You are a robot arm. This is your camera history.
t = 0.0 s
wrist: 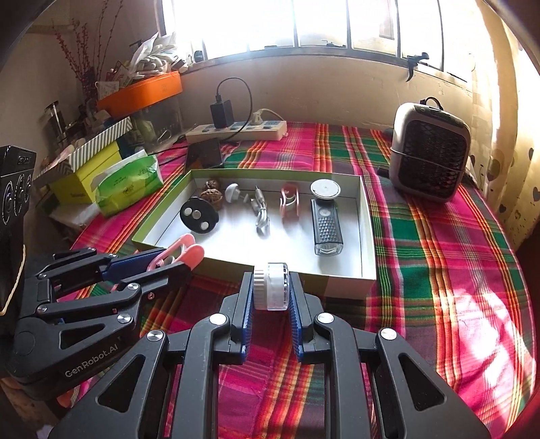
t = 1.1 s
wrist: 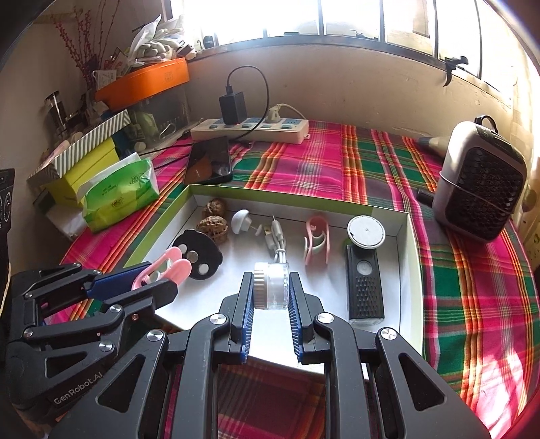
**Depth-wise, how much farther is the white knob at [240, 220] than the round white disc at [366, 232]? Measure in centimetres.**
3.8 centimetres.

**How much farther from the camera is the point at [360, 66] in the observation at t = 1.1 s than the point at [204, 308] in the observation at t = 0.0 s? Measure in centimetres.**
15.0 centimetres.

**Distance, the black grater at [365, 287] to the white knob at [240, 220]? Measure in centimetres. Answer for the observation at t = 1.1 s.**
12.4 centimetres.

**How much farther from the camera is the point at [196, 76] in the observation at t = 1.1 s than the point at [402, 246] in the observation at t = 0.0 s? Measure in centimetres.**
25.4 centimetres.

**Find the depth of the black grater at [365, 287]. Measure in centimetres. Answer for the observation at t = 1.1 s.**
13.4 centimetres.

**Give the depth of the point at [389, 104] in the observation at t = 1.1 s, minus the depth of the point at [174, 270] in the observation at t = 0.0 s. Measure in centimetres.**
23.1 centimetres.

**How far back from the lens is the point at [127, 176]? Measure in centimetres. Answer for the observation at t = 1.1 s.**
25.3 centimetres.

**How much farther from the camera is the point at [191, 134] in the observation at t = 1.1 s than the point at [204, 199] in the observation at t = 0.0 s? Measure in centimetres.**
18.0 centimetres.

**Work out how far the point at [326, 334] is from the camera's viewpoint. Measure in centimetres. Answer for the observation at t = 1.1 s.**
7.1 centimetres.

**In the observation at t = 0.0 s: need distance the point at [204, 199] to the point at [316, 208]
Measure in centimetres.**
12.9 centimetres.

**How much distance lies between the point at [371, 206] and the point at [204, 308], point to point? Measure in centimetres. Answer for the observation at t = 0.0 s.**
22.6 centimetres.

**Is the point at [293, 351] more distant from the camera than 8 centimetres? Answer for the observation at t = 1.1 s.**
Yep.

